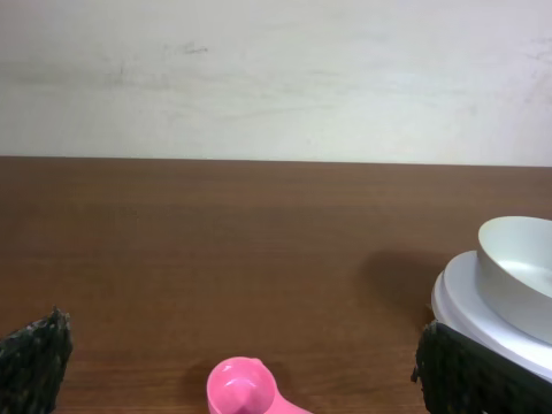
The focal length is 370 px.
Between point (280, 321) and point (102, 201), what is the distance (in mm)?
294

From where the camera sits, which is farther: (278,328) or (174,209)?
(174,209)

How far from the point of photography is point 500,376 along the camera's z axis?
0.235 feet

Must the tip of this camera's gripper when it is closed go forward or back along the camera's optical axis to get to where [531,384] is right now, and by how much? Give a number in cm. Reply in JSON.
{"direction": "back", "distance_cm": 2.8}

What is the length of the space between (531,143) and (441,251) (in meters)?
0.378

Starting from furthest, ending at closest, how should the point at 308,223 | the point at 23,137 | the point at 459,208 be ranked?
the point at 23,137 → the point at 459,208 → the point at 308,223

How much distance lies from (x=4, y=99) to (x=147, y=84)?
0.223 meters

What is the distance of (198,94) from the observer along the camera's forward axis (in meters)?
0.571

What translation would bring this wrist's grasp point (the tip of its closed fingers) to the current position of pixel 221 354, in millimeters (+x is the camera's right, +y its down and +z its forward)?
(-36, 83, 197)

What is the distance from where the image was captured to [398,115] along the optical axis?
2.037ft

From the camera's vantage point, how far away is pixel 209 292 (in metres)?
0.351

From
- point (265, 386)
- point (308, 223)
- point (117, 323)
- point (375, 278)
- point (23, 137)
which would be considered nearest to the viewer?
point (265, 386)

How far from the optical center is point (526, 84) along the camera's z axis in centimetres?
61.7

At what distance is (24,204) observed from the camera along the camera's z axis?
0.454m

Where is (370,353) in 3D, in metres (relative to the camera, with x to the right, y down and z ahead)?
(0.076, 0.119, 0.306)

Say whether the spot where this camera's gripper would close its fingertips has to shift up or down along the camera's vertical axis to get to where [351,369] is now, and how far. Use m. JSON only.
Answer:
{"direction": "down", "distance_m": 0.092}

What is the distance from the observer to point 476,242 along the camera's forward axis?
462mm

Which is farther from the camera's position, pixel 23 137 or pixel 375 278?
pixel 23 137

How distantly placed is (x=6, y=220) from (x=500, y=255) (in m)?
0.530

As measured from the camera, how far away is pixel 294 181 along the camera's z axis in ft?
1.866

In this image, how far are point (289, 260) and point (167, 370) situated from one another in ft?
0.567

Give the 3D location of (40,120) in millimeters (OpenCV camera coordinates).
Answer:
(-372, -137, 562)

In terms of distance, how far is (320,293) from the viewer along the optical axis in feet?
1.190

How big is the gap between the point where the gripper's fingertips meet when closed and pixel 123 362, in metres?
0.228

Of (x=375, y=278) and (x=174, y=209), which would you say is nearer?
(x=375, y=278)

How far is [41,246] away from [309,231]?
11.85 inches

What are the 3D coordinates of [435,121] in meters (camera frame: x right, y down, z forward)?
(0.261, -0.141, 0.633)
